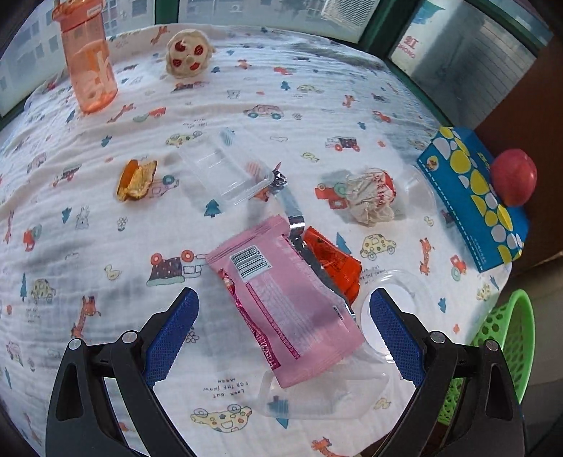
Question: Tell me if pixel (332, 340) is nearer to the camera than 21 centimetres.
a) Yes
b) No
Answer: a

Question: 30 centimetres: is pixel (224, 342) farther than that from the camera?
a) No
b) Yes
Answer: a

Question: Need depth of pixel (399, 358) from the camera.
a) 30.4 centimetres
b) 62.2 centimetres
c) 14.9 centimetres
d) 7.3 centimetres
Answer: d

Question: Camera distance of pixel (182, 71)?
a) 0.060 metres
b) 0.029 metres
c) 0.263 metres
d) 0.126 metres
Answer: c

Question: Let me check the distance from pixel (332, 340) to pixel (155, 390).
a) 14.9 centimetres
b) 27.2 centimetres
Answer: a

